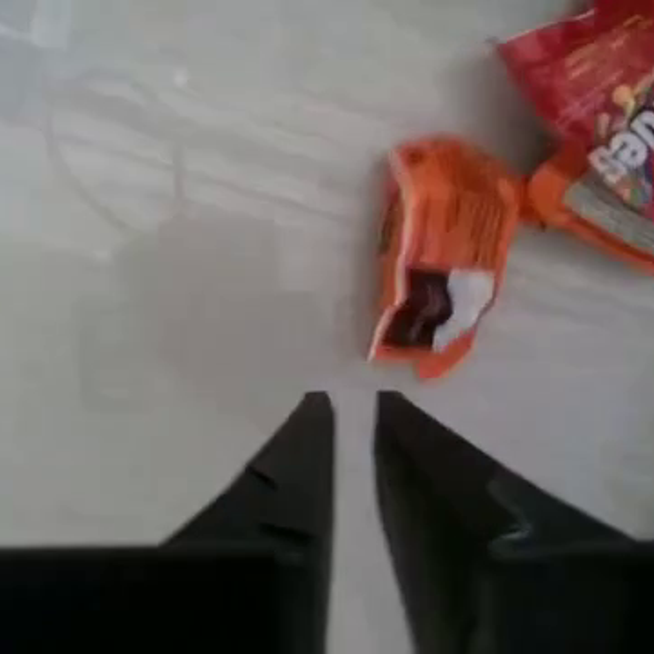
(1) Tell me if the orange candy wrapper near (436, 255) is on the right or left side of the gripper as shown in the photo.
Solution: right
(2) If the robot picked up the orange candy wrapper near (436, 255), which way would it have to carry it in the image to reach the red candy pack near (649, 109), down or up?
Solution: up
(3) Across the image, toward the red candy pack near (649, 109), which way does the orange candy wrapper near (436, 255) need to go? Left or right?
Solution: right
(4) Would a 150 millimetres forward shift leave the gripper's fingertips short of the orange candy wrapper near (436, 255)?
Solution: No
